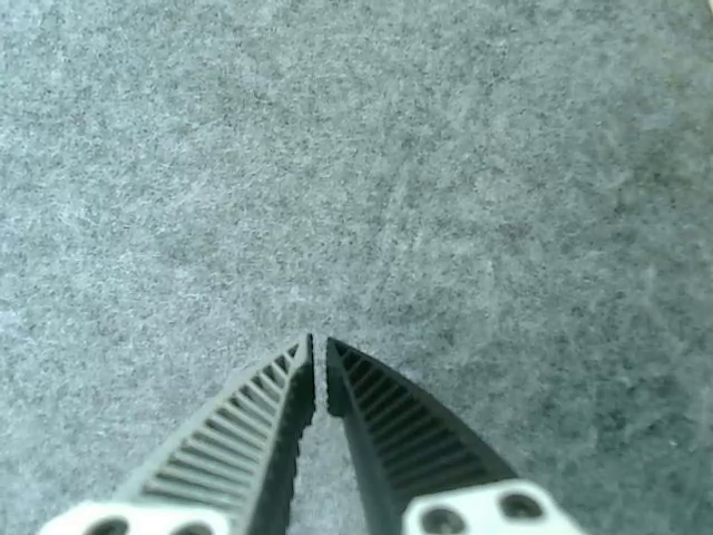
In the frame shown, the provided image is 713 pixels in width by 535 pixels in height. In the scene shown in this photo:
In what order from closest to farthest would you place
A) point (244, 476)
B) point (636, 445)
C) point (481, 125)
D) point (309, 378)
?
point (244, 476), point (309, 378), point (636, 445), point (481, 125)

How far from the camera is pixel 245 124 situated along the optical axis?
0.176m

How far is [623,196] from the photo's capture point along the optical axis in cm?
15.7

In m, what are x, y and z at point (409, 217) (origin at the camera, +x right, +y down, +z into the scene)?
(0.018, -0.017, 0.163)

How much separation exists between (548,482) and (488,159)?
9.9 centimetres

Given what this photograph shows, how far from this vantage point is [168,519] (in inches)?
2.73

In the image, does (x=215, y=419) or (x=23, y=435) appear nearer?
(x=215, y=419)

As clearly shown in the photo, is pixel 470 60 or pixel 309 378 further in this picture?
pixel 470 60

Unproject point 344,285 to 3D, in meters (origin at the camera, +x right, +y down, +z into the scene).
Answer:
(-0.003, 0.005, 0.163)

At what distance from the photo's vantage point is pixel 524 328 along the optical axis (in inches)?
6.05

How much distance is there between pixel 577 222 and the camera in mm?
157

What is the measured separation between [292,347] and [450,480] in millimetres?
58

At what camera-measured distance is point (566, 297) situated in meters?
0.154

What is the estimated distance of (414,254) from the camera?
0.161 metres

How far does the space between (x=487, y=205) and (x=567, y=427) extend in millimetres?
71

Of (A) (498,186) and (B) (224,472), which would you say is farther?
(A) (498,186)

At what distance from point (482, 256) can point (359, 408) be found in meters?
0.076

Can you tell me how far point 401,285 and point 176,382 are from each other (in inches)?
3.13

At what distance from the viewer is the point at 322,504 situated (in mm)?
152

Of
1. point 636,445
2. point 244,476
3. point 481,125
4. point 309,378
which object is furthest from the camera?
point 481,125

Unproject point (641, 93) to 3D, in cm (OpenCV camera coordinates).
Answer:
(9.2, -5.6, 16.1)

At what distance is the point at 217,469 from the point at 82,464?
0.348ft

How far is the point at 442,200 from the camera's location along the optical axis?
0.535ft
